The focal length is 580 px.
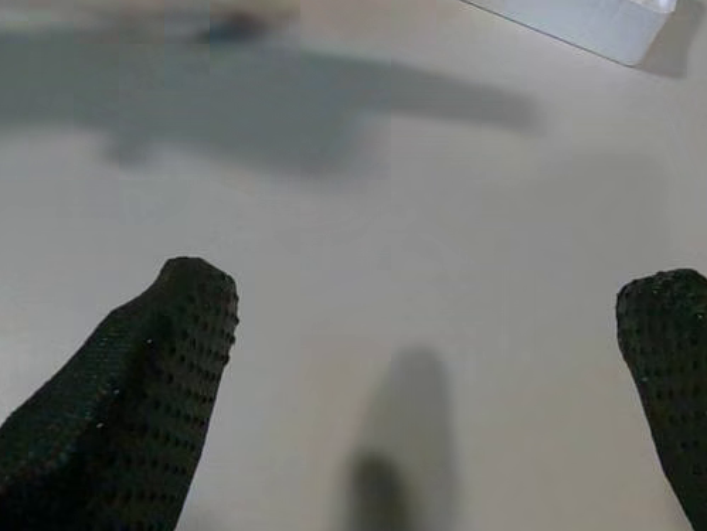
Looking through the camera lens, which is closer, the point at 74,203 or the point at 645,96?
the point at 74,203

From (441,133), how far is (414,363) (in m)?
0.105

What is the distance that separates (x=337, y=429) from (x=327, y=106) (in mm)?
133

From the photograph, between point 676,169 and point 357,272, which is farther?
point 676,169

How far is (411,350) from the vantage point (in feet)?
0.535

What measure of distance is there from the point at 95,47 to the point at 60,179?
0.255 feet

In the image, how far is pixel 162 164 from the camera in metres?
0.199

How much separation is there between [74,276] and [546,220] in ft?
0.504

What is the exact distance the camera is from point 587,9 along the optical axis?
10.74 inches

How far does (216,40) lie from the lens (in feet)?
0.815

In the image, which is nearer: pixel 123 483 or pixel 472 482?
pixel 123 483

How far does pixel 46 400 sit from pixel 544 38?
0.953 feet

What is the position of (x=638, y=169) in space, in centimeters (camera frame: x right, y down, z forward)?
(11.7, -4.0, 22.6)

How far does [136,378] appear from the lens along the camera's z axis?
6.8 cm

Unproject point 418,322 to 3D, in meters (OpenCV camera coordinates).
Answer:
(0.019, 0.017, 0.169)

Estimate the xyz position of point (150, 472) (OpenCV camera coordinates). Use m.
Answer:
(-0.024, 0.025, 0.071)

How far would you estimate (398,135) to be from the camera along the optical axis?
223 mm

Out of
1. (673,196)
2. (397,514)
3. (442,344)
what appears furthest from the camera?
(673,196)

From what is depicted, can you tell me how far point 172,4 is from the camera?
262 millimetres

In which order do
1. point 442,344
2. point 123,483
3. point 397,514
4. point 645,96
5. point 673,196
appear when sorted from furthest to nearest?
point 645,96
point 673,196
point 442,344
point 397,514
point 123,483

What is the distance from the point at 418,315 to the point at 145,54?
0.161 metres

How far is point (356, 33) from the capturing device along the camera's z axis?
0.870ft

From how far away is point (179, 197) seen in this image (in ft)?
0.625
